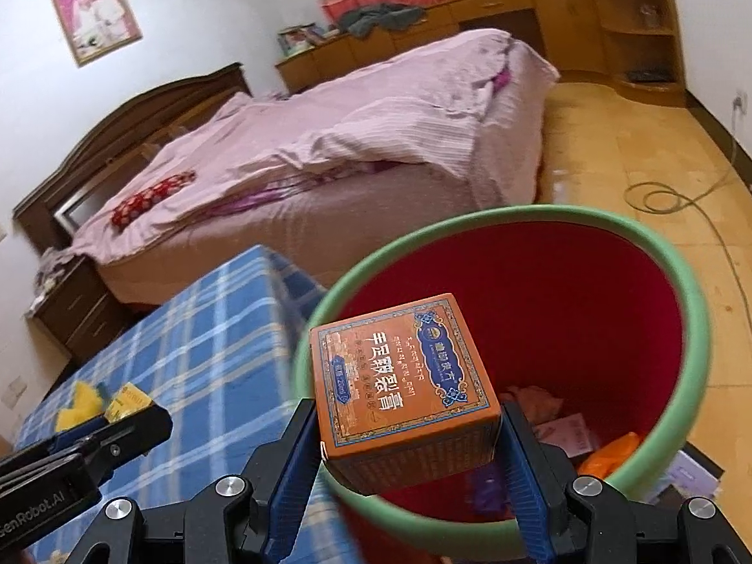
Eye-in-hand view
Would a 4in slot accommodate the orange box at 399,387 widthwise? yes
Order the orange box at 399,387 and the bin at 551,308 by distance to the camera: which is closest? The orange box, I think.
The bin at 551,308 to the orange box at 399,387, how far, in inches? My estimate is 10.3in.
